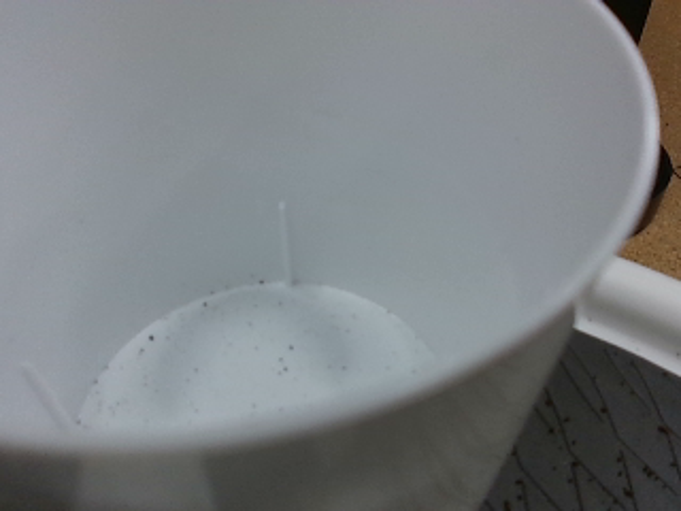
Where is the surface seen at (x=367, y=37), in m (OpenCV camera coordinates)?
(0.002, -0.031, 0.092)

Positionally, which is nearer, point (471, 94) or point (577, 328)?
point (471, 94)

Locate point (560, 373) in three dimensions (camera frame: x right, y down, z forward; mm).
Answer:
(42, 24, 132)

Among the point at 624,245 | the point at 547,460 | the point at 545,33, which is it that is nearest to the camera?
the point at 545,33

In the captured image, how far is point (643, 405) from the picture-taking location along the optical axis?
0.417ft

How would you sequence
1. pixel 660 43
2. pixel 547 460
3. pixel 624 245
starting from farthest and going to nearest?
pixel 660 43
pixel 624 245
pixel 547 460

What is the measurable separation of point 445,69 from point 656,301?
75 millimetres

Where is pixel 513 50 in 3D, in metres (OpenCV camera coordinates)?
(0.019, -0.024, 0.078)

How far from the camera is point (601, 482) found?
11.7cm

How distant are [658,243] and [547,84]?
383mm

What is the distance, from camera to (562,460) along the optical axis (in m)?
0.120

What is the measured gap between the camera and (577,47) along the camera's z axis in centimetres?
6.8

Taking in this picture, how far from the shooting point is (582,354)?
5.31 inches

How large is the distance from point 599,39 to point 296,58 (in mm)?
48

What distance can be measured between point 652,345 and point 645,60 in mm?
533

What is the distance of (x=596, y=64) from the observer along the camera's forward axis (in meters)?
0.065

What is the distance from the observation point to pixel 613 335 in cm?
13.6

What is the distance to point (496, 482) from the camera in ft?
0.383

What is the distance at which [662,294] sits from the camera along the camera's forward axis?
5.23 inches

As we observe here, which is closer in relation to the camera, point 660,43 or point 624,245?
point 624,245

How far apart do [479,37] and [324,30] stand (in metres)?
0.024

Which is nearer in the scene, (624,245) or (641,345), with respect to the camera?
(641,345)

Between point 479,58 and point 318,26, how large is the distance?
2.5cm
